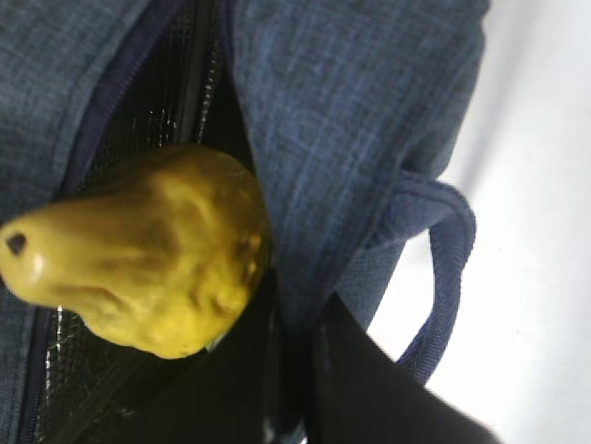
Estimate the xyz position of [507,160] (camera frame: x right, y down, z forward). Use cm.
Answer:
(12.2, -2.6, 26.6)

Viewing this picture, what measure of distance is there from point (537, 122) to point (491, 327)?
0.409ft

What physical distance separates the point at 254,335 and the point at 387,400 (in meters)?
0.029

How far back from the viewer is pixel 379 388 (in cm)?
6.8

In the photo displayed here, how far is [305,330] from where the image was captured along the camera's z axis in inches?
3.81

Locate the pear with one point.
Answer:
[152, 249]

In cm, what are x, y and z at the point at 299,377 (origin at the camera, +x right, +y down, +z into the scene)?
(0.0, 3.8, 9.9)

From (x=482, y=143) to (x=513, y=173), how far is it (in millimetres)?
25

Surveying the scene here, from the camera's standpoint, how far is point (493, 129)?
0.871 ft

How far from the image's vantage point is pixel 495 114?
0.265m

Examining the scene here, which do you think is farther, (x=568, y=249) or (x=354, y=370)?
(x=568, y=249)

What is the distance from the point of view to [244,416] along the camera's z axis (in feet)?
0.199

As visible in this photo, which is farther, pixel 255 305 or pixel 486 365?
pixel 486 365

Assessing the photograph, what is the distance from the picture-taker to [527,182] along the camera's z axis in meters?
0.264

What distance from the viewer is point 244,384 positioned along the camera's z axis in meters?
0.070

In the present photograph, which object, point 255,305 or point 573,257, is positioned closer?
point 255,305

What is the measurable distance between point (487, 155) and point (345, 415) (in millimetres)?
239

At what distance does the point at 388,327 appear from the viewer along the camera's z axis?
11.55 inches
